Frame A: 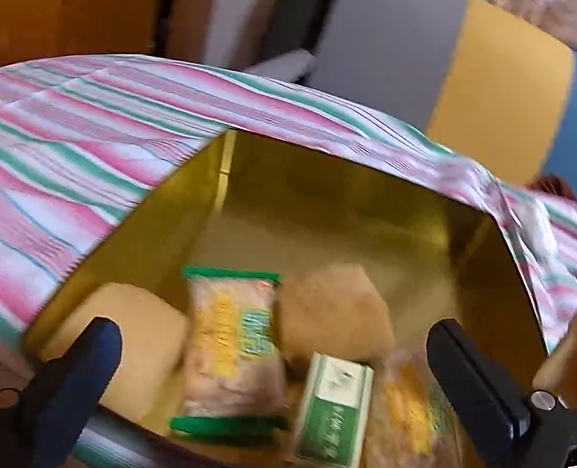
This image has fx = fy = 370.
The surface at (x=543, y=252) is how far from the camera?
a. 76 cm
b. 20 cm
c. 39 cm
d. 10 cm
c
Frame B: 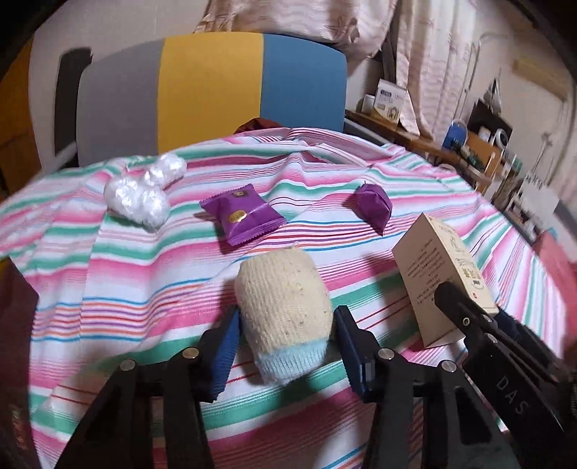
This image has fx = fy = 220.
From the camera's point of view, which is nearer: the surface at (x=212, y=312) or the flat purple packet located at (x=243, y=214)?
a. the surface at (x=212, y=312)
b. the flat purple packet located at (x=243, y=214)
a
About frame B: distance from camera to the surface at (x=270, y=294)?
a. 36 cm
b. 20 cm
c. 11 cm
c
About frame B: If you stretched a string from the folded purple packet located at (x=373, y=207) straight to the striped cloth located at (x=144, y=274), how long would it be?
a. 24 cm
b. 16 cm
a
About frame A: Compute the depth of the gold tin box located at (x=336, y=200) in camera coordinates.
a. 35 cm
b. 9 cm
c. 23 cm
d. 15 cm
a
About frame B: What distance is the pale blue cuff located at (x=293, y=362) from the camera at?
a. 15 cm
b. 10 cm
b
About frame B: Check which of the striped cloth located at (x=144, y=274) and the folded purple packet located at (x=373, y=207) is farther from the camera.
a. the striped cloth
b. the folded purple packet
b
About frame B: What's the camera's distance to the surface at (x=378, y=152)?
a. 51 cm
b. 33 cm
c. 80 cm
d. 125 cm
a
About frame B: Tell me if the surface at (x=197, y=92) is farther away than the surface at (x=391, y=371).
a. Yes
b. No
a
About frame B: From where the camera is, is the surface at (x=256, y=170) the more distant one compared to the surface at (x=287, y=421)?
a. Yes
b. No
a
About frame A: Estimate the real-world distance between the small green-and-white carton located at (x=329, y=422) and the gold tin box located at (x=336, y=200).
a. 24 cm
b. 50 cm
a
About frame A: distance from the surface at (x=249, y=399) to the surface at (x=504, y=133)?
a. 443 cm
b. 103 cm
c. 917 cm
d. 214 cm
b
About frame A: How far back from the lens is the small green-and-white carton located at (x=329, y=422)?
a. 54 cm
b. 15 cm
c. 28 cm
b
